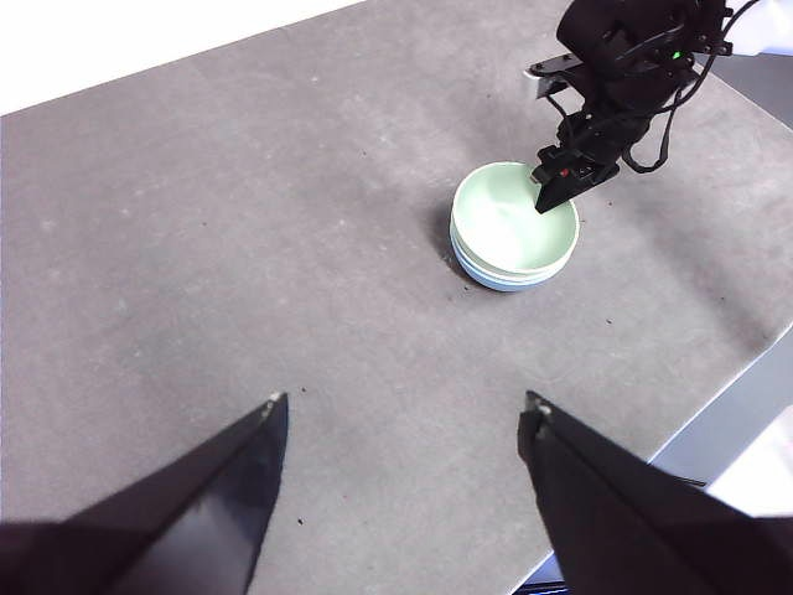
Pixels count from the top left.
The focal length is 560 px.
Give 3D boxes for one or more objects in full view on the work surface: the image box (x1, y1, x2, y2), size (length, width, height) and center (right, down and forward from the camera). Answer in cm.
1. blue bowl: [450, 233, 551, 293]; [11.1, 2.9, 4.5]; [10.4, -2.0, 62.9] cm

